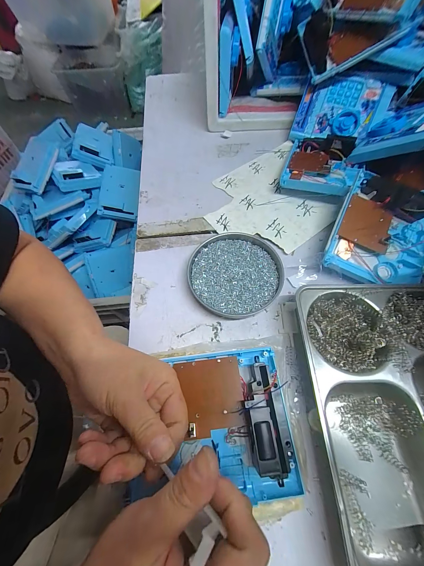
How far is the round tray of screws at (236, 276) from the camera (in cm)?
34.6
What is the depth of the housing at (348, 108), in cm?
45.3
